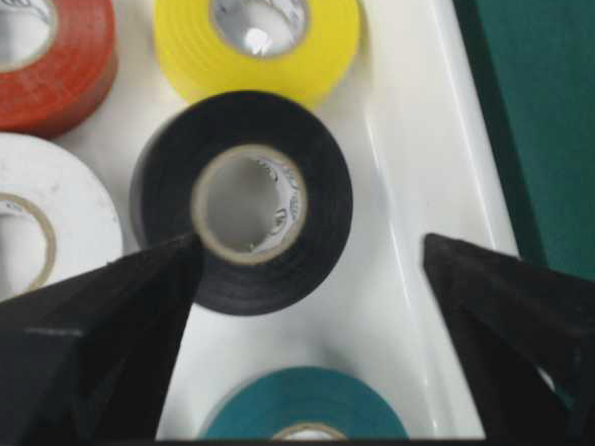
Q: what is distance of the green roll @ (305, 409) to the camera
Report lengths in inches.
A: 8.2 in
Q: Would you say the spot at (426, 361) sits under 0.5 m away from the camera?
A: yes
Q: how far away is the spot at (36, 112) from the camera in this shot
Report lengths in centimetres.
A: 21.2 cm
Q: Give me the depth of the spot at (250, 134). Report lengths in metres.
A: 0.211 m
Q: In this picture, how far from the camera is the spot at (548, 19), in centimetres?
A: 28.6 cm
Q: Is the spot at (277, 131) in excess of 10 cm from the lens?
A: yes
